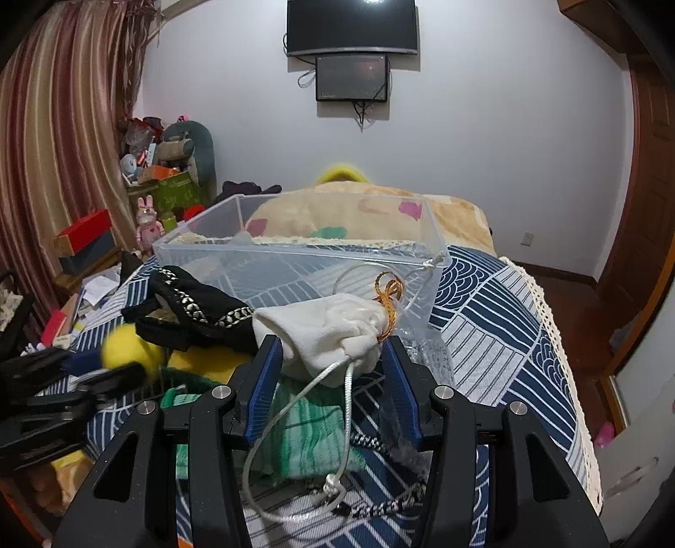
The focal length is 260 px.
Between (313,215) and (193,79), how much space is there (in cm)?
183.8

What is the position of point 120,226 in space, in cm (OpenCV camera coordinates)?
(-140.7, -35.9, 131.0)

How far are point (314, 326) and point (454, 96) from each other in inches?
60.95

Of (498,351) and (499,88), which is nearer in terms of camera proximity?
(498,351)

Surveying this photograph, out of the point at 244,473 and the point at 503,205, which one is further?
the point at 503,205

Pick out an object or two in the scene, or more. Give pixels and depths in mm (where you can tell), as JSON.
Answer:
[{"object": "clear box", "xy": [295, 253]}, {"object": "white pouch", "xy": [325, 333], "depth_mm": 117}]

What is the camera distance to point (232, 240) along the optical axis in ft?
1.09

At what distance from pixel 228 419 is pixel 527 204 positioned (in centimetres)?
182.9

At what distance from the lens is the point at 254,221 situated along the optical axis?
35.1 cm

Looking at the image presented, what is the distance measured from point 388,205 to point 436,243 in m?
0.13

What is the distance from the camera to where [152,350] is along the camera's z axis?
143mm

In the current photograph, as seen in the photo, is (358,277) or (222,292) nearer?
(222,292)

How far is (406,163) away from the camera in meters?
1.35

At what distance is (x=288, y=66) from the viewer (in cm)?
113.8

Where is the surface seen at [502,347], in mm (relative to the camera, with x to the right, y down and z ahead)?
(133, 52, 164)

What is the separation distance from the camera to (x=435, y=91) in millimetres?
1063

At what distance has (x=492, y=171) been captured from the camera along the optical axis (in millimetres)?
1226

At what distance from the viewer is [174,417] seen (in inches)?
2.49
